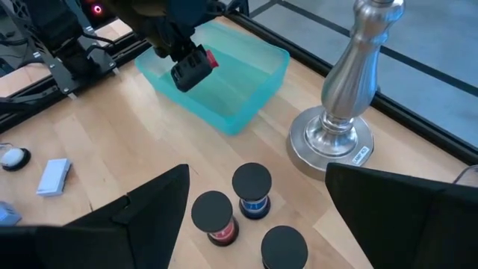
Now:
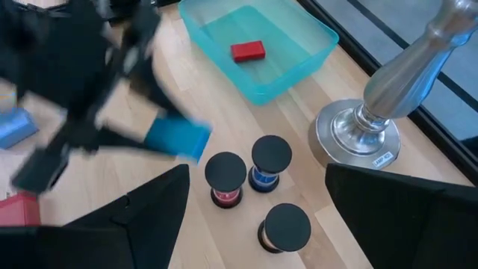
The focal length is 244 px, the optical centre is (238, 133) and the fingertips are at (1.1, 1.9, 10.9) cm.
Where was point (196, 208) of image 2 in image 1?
[196, 253]
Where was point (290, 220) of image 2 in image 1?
[285, 243]
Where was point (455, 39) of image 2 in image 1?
[376, 40]
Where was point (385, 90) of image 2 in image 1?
[338, 93]
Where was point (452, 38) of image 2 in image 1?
[373, 40]
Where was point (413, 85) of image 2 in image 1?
[359, 84]
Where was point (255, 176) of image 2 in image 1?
[245, 206]
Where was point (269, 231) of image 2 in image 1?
[267, 259]
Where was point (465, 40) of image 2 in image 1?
[386, 37]
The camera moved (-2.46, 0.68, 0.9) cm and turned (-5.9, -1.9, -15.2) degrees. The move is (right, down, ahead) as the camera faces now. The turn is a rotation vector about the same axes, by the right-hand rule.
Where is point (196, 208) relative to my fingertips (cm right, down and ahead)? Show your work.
Same point in image 1: (196, 253)
Lens distortion: small
Without the rotation = (196, 253) rotated by (5.9, 1.9, 15.2) degrees = (180, 210)
Disparity in x = 180 − 196 = -16 px
Pixels from centre = 180 − 238 = -58 px
Depth = (focal length × move right − pixels from centre × move ahead) / disparity = (244 × (-2.46) − (-58) × 0.9) / (-16) = (-600.24 − (-52.2)) / (-16) = -548.04 / (-16) = 34.3 cm
Right of the camera = (x − centre x) × depth / focal length = (196 − 238) × 34.3 / 244 = -5.9 cm
Down from the camera = (y − centre y) × depth / focal length = (208 − 133) × 34.3 / 244 = 10.5 cm
Offset = (right, down, depth) − fingertips = (-5.9, 10.5, 34.3) − (1.1, 1.9, 10.9) = (-7.0, 8.6, 23.4) cm
Would closing now pinch that exact spot? no
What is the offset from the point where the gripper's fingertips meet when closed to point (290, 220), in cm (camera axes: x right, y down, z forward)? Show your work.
Same point in image 1: (285, 243)
Lens distortion: small
Without the rotation = (285, 243) rotated by (5.9, 1.9, 15.2) degrees = (265, 224)
Disparity in x = 265 − 290 = -25 px
Pixels from centre = 265 − 238 = 27 px
Depth = (focal length × move right − pixels from centre × move ahead) / disparity = (244 × (-2.46) − 27 × 0.9) / (-25) = (-600.24 − 24.3) / (-25) = -624.54 / (-25) = 25.0 cm
Right of the camera = (x − centre x) × depth / focal length = (290 − 238) × 25.0 / 244 = 5.3 cm
Down from the camera = (y − centre y) × depth / focal length = (220 − 133) × 25.0 / 244 = 8.9 cm
Offset = (right, down, depth) − fingertips = (5.3, 8.9, 25.0) − (1.1, 1.9, 10.9) = (4.2, 7.0, 14.1) cm
Would closing now pinch that exact spot? no
